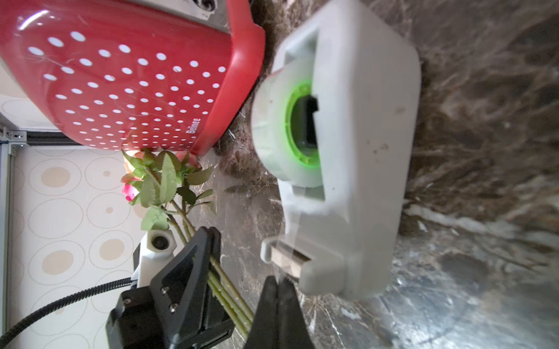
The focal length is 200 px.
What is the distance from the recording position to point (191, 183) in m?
0.29

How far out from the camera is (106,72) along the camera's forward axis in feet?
0.51

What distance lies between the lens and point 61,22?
12.0cm

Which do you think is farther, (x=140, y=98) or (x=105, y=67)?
(x=140, y=98)

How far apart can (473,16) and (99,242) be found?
2.724 ft

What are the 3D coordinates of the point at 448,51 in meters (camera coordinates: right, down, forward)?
(0.074, -0.050, 0.085)

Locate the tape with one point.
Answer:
(357,144)

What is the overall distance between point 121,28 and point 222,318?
233 mm

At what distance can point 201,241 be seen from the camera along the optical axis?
180 millimetres

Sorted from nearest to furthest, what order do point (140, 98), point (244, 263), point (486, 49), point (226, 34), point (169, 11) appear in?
1. point (486, 49)
2. point (169, 11)
3. point (226, 34)
4. point (140, 98)
5. point (244, 263)

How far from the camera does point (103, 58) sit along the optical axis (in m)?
0.14

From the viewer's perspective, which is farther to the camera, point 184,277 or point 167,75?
point 184,277

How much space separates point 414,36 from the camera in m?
0.09

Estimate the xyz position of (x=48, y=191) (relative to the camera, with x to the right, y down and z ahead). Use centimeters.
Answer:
(-64.8, 4.8, 55.1)

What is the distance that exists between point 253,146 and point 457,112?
0.19m

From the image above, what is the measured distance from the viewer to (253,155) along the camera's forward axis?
9.46 inches

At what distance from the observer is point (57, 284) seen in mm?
519

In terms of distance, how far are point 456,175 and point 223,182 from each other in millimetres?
308
